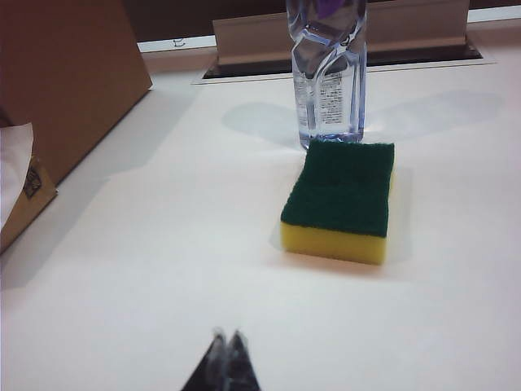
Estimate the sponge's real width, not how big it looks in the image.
Around 2.6 inches, I'd say.
